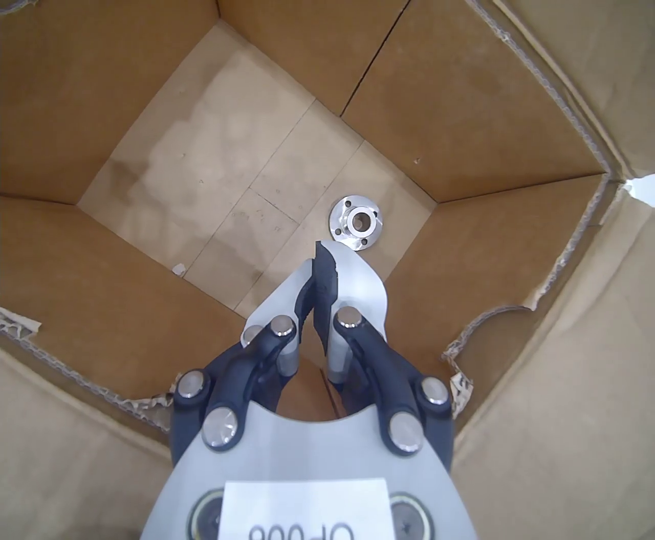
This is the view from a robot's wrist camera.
Question: What distance separates the cardboard box at (461, 128) from the camera? Round it.
Answer: The camera is 16 centimeters from the cardboard box at (461, 128).

Question: How far off is pixel (278, 80) from whoever took this picture? Round it.
Answer: Roughly 23 centimeters from the viewpoint.

Question: How far is the white sticker at (307, 509) from me, looking through this camera? Round it.
Answer: Roughly 5 centimeters from the viewpoint.

Question: Pick the nearer of pixel (94, 178) and pixel (65, 250).
Answer: Pixel (65, 250) sits closer.

Question: What's the depth of pixel (540, 128) in this frame? Round it.
Answer: Approximately 12 centimeters.

Question: Between the cardboard box at (461, 128) and pixel (157, 260), what's the distance? Round it.
Answer: I get 28 centimeters.

Question: Checking: how far is pixel (395, 23) from my camera right now? Round it.
Answer: The depth is 13 centimeters.

Question: Checking: how far is pixel (204, 102) from my camera right now? Round it.
Answer: Roughly 23 centimeters from the viewpoint.

